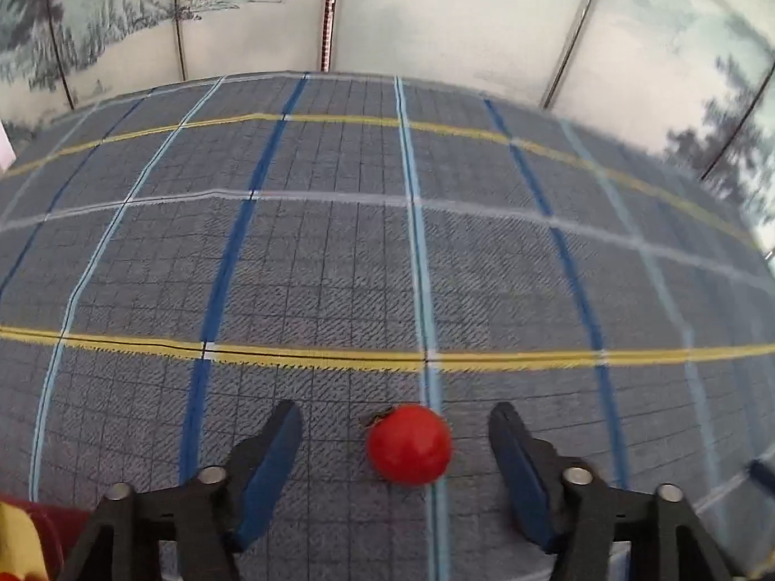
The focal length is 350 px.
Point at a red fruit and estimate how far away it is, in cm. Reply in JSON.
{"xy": [409, 445], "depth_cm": 11.5}
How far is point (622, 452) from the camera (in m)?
0.146
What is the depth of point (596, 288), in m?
0.203
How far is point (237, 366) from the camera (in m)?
0.143
